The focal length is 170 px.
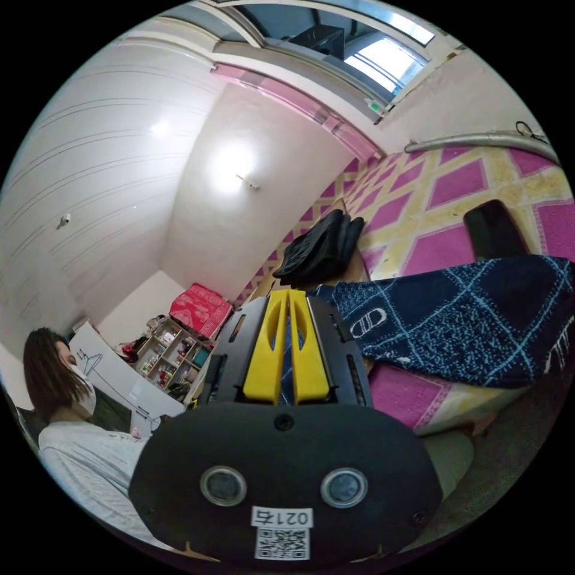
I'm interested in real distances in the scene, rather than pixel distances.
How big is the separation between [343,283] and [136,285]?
4.011 meters

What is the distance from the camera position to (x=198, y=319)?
2.727 m

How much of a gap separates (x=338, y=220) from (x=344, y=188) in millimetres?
1541

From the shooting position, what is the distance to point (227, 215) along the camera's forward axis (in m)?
2.241

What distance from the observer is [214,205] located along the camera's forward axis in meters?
2.185

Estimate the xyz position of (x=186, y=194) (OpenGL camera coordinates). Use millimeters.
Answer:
(-1624, 1540, -2140)

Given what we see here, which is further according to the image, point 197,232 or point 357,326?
point 197,232

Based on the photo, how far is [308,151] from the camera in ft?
5.213

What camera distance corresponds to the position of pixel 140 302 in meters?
2.644

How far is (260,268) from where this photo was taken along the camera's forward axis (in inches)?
102.08

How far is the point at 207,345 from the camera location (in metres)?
2.760

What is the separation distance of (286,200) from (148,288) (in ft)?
10.700

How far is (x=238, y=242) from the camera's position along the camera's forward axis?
2455 mm

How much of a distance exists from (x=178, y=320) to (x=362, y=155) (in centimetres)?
355.5

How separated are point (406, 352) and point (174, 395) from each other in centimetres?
278.8

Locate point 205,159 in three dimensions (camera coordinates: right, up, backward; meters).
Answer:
(-1.177, 1.870, -1.787)

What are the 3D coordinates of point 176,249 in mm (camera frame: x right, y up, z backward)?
(-2180, 817, -2805)

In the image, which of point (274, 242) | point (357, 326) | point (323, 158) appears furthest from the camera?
point (274, 242)

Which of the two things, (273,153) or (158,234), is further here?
(158,234)

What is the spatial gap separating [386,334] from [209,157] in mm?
2775

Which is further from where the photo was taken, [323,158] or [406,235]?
[323,158]

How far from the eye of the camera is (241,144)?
1.631 meters

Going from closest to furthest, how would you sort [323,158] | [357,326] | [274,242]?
[357,326] < [323,158] < [274,242]
